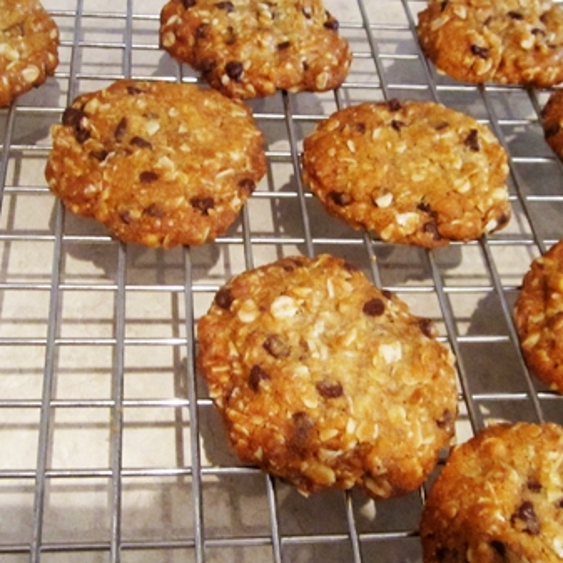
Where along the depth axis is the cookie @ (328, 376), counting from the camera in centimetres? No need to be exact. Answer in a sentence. The cookie @ (328, 376) lies at roughly 28 centimeters from the camera.
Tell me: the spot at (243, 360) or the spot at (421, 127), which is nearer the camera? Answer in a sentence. For the spot at (243, 360) versus the spot at (421, 127), closer to the camera is the spot at (243, 360).
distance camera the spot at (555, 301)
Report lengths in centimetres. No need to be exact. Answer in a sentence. Along the camera's viewing axis, the spot at (555, 301) is 31 centimeters out.
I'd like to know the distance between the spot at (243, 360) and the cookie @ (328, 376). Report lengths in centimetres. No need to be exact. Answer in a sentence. The actual distance between the spot at (243, 360) and the cookie @ (328, 376) is close to 2 centimeters.
